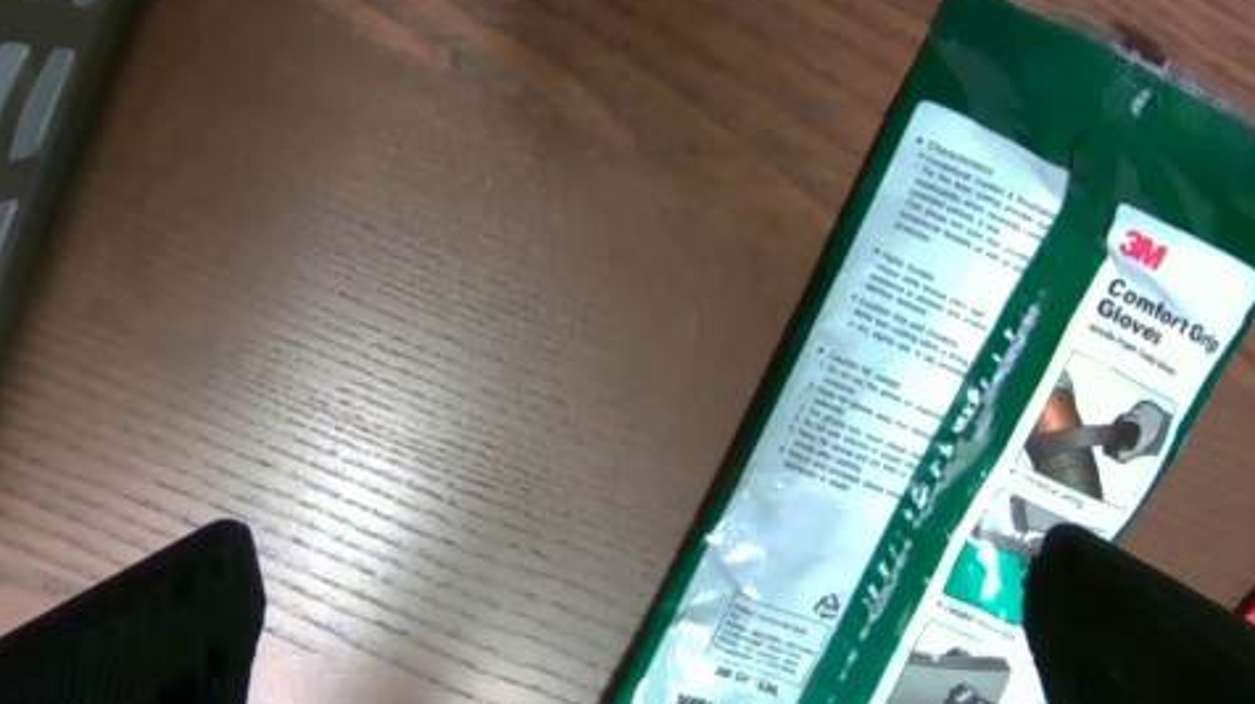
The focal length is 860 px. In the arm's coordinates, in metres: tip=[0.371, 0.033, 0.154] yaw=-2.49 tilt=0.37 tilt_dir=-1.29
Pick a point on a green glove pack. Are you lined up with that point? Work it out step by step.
Green glove pack: pixel (1000, 425)
Spot straight below the gripper: (558, 322)
Gap right in the picture ≈ 0.132 m
Gap up in the picture ≈ -0.031 m
Picture right, in the arm's axes = (cos(yaw), sin(yaw)) = (cos(-2.49), sin(-2.49)) = (-0.795, -0.606)
Picture up, in the arm's axes = (-sin(yaw), cos(yaw)) = (0.606, -0.795)
Move = gap right × picture right + gap up × picture up = 0.132 × (-0.795, -0.606) + (-0.031) × (0.606, -0.795) = (-0.124, -0.055) m
Goal = tip + move = (0.371, 0.033) + (-0.124, -0.055) = (0.247, -0.022) m
Length of the move = √((-0.124)² + (-0.055)²) = 0.136 m
Lined up (within 0.02 m)? 0.136 ≥ 0.02, so no
